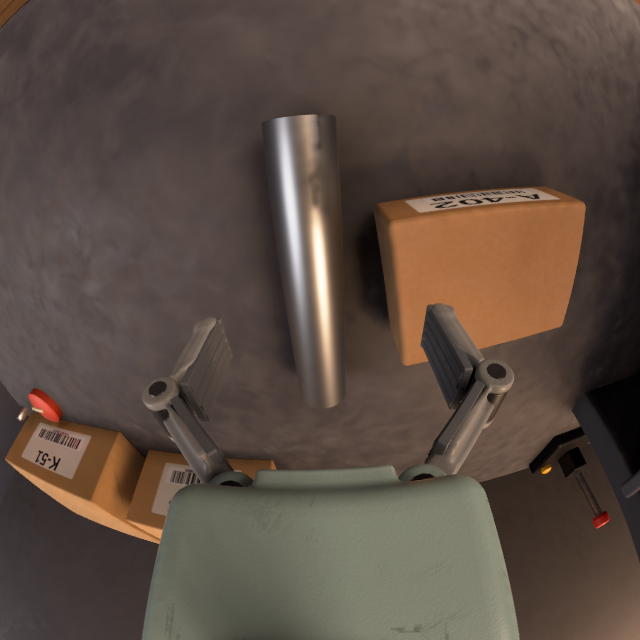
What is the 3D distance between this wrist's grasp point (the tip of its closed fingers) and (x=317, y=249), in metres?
0.076

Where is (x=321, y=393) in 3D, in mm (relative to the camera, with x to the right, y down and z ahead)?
(1, 72, 274)

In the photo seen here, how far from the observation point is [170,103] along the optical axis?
161 mm

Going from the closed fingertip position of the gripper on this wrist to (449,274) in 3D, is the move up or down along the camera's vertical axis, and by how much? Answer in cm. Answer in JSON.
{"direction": "up", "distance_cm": 3.7}

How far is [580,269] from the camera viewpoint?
0.798 feet

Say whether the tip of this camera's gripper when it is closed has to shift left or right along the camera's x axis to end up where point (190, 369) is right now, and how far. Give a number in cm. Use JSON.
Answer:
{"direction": "left", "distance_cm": 5.2}

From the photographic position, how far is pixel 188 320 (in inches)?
11.16

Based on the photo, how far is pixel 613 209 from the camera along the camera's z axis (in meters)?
0.194

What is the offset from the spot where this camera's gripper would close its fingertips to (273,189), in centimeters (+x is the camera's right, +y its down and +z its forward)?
(-3.3, -9.1, 3.8)

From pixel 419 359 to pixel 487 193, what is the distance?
0.153 meters

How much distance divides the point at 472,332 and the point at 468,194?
11.5 cm

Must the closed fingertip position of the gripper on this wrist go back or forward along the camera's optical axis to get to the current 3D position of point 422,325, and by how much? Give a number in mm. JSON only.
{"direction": "forward", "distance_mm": 78}

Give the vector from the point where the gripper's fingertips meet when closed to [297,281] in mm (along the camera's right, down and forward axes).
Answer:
(-19, -33, 70)

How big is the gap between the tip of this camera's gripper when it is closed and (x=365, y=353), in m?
0.183

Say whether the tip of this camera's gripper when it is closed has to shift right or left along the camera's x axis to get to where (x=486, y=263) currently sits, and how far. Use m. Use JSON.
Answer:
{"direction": "right", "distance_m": 0.119}

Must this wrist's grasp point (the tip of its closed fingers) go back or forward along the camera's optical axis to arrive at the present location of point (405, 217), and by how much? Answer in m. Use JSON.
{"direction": "forward", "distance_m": 0.035}

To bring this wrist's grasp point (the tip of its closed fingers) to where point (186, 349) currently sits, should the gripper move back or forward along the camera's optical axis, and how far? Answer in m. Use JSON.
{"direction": "back", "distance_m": 0.024}

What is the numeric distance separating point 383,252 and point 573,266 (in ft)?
0.580

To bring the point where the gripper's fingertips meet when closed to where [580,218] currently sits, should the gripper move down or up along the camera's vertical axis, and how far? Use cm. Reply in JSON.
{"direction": "up", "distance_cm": 8.7}

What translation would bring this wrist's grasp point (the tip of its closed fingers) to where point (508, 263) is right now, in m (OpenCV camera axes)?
(0.140, -0.048, 0.045)
